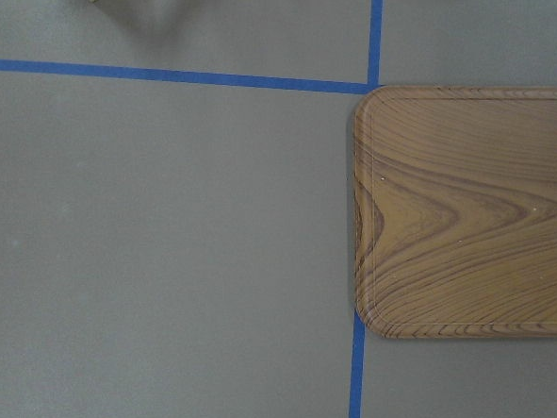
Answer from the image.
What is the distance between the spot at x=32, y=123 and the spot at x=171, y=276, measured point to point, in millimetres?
I get 186 millimetres.

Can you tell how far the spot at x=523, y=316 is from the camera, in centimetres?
Roughly 37.2 centimetres.

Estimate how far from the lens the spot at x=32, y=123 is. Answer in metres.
The camera is 0.395 metres from the spot at x=32, y=123.

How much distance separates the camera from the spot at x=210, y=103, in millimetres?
The depth is 395 millimetres.

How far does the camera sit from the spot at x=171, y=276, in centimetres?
About 38.5 centimetres.

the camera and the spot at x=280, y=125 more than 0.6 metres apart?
No

